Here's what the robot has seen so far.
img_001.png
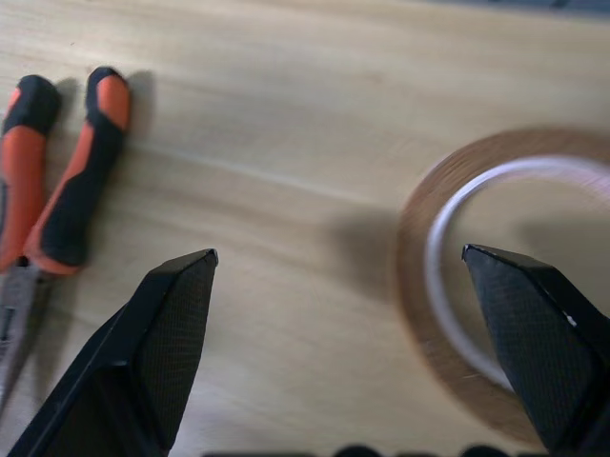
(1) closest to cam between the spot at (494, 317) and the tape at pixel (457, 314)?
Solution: the spot at (494, 317)
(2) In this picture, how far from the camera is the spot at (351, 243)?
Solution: approx. 14.4 cm
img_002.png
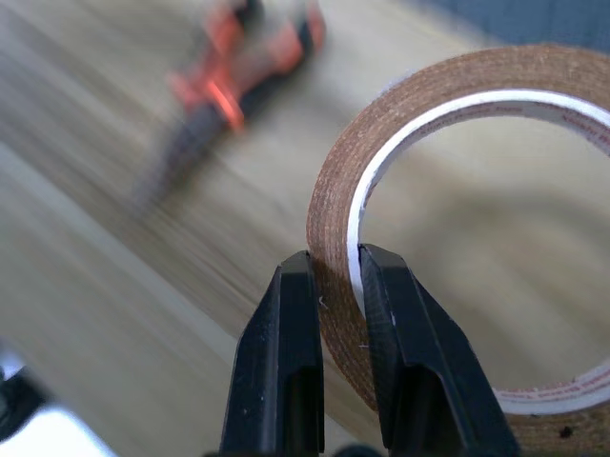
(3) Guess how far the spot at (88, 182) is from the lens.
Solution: approx. 16.5 cm
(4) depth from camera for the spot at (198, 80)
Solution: approx. 17.4 cm
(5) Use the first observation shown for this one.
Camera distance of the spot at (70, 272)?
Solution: approx. 15.1 cm
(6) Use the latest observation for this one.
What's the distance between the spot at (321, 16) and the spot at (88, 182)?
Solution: approx. 15.8 cm
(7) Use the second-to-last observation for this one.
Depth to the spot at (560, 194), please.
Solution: approx. 13.8 cm
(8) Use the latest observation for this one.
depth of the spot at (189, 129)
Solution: approx. 17.0 cm
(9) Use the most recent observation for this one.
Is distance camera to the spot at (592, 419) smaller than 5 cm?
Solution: no
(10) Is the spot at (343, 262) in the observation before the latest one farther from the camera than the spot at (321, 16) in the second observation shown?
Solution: no
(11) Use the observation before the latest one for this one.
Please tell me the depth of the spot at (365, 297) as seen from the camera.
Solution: approx. 13.7 cm
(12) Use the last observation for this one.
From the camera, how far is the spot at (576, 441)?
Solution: approx. 7.9 cm
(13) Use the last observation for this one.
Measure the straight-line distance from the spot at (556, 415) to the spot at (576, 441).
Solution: approx. 0.6 cm
